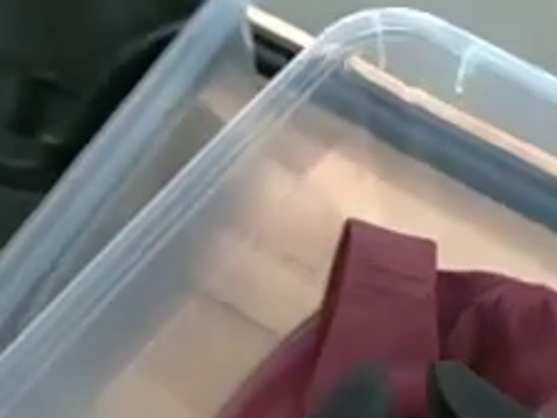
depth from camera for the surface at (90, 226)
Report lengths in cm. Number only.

29.1

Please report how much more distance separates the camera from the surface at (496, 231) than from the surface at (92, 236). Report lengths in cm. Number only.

12.6

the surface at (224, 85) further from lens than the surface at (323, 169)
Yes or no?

no

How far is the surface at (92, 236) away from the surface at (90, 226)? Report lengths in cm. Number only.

0.4

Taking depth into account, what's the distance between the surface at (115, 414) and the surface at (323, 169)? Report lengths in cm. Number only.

17.2

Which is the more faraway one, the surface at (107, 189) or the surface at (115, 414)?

surface at (115, 414)

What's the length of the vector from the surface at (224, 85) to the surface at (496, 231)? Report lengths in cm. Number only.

17.1

